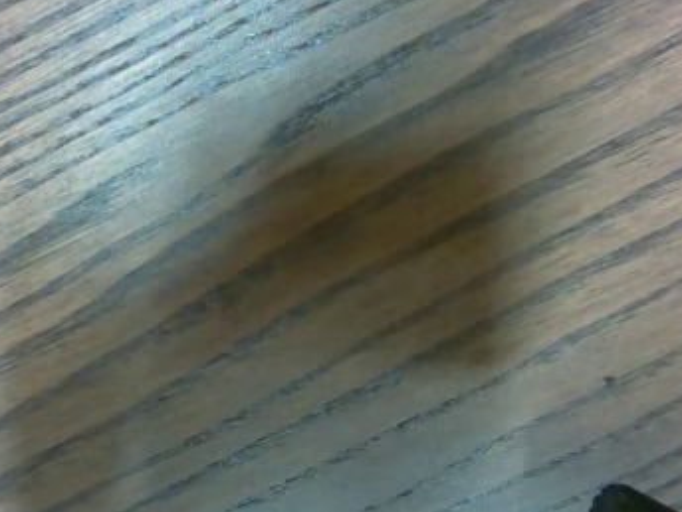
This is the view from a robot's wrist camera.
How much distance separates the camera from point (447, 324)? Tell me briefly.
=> Seen from the camera, point (447, 324) lies at a depth of 0.123 m.
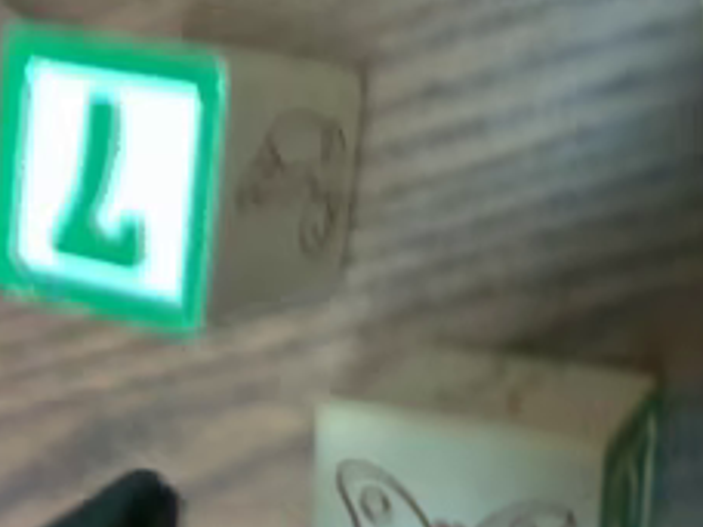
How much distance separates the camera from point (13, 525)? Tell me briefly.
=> Seen from the camera, point (13, 525) lies at a depth of 0.171 m.
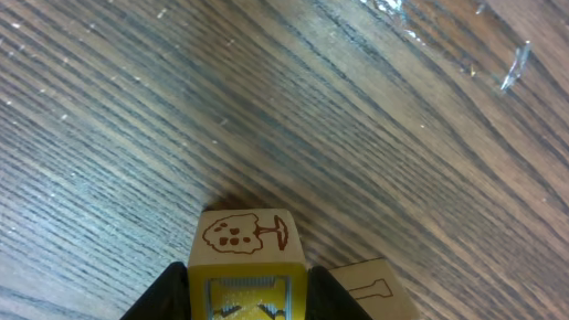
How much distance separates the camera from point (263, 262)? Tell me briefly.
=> Seen from the camera, point (263, 262) lies at a depth of 0.089 m.
